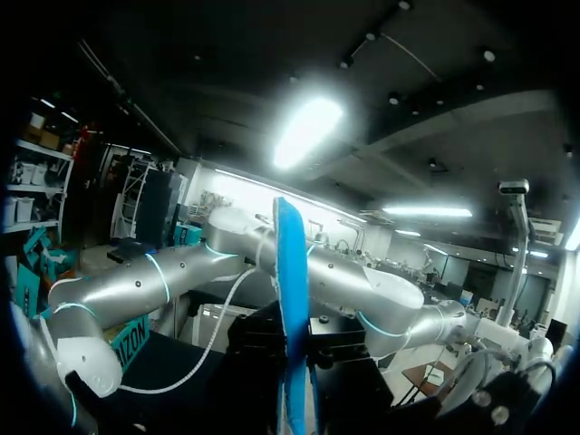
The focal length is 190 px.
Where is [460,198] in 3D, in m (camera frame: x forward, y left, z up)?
(2.347, -2.780, 0.418)

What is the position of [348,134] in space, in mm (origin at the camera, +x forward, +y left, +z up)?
(2096, -623, 1083)

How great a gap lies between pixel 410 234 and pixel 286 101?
422.5cm

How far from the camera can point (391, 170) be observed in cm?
265.1

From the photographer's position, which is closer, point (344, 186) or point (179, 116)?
point (179, 116)

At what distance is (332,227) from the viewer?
4.383 m

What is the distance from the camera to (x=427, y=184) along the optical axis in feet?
7.796

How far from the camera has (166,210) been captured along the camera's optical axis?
1.315 metres

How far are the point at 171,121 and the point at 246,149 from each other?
161.9cm

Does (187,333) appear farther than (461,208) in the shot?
No

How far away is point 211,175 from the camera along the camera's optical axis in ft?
12.823

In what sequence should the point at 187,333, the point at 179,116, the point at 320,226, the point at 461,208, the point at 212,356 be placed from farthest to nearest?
the point at 320,226, the point at 179,116, the point at 461,208, the point at 187,333, the point at 212,356

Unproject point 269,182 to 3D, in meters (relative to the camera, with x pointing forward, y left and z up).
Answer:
(3.945, 0.584, 0.861)

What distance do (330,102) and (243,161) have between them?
2924mm

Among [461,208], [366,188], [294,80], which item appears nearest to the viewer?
[294,80]

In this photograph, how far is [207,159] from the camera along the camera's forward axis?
360.6cm

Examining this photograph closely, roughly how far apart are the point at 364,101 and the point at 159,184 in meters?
2.016

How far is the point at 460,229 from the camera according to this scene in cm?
333.7

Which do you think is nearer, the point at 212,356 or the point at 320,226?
the point at 212,356

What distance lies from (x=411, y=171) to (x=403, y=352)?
101.06 inches

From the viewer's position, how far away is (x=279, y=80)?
1.479 m

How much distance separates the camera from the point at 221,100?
1.944 meters

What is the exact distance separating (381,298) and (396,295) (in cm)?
3.0
